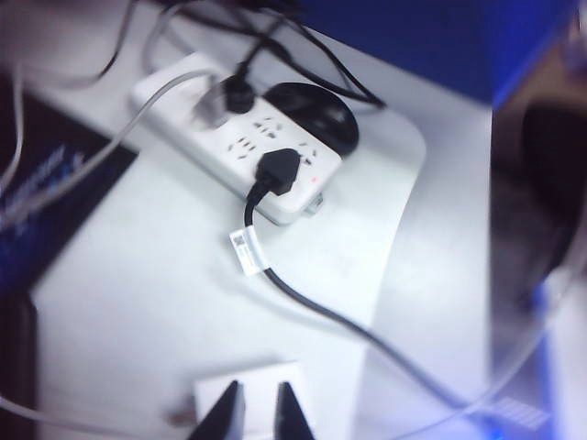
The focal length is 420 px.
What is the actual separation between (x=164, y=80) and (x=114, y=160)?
9.0 cm

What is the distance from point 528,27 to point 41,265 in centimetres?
60.6

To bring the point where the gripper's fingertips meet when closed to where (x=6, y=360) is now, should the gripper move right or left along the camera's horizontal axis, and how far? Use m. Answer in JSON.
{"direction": "left", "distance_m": 0.154}

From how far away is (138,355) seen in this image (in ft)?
0.912

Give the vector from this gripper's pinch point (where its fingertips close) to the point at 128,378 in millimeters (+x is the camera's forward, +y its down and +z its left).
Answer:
(175, 63, 102)

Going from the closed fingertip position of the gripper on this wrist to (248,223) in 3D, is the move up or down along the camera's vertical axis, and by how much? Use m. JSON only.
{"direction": "up", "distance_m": 0.036}

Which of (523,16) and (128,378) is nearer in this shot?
(128,378)

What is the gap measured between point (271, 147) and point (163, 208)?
4.28 inches

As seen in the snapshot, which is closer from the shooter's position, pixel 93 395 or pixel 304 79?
pixel 93 395

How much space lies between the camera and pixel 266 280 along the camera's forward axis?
0.332m

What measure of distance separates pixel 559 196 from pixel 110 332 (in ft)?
3.890

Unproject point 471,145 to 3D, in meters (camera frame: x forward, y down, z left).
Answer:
(0.575, -0.105, -0.234)

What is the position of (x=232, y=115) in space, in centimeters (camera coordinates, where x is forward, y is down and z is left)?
(38.3, -9.7, 6.3)

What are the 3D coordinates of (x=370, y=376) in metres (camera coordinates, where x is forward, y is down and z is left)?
(0.366, 0.136, -0.060)

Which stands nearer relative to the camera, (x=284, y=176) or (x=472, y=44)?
(x=284, y=176)

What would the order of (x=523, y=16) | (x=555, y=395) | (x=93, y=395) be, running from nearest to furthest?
(x=93, y=395)
(x=555, y=395)
(x=523, y=16)

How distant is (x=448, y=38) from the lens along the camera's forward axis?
58.5 centimetres

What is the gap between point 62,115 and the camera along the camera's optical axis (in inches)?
13.97

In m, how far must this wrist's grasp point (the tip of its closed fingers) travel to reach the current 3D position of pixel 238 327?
0.217

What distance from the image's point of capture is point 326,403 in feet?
0.957

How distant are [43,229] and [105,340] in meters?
0.093

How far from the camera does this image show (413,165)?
45.9 cm

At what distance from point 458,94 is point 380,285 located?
411 mm

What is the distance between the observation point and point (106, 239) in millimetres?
315

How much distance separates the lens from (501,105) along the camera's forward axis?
2.074 feet

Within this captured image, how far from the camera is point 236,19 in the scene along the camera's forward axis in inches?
20.82

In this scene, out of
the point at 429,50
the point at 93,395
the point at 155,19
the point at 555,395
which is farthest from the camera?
the point at 429,50
